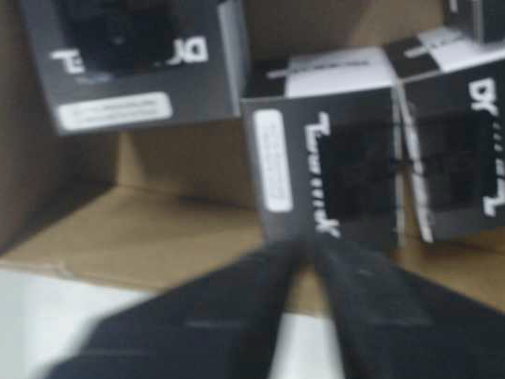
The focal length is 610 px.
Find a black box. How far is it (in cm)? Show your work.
Location: (122, 63)
Edges: (37, 67), (247, 48)
Span in the image = √((247 - 37)² + (67 - 48)²) = 211 px
True span ≈ 6.7 cm
Depth = focal length · true span / span in the image = 610 · 6.7 / 211 = 19.4 cm
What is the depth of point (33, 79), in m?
0.204
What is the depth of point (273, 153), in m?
0.192
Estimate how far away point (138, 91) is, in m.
0.184
